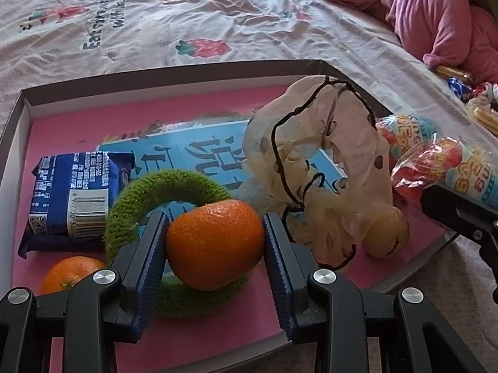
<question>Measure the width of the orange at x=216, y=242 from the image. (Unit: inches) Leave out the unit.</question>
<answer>1.5</answer>
